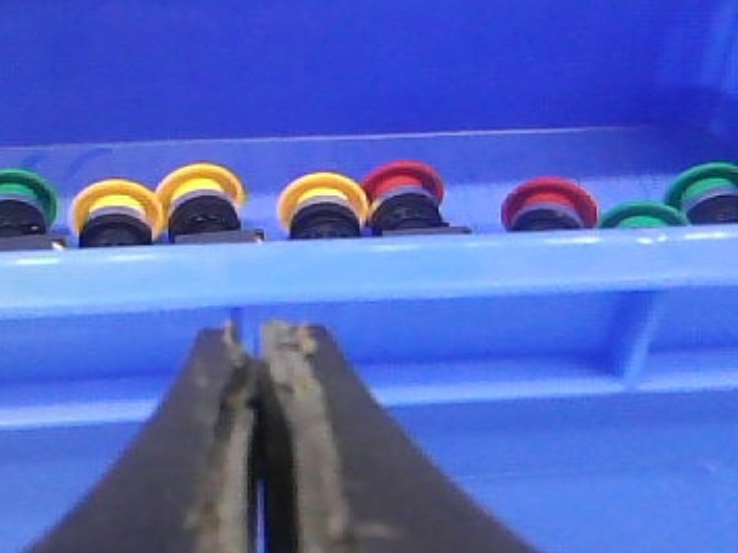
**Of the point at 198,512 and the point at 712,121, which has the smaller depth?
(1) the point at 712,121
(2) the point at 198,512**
2

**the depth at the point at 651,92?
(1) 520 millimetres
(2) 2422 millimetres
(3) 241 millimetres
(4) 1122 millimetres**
1

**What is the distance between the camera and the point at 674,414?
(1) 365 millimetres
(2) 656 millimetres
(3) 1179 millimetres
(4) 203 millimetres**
4

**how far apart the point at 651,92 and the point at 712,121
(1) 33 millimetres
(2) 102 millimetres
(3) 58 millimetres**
1

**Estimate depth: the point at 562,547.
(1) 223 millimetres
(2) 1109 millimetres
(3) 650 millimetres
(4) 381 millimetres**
1

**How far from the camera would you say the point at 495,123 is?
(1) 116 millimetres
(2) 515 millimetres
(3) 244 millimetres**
2

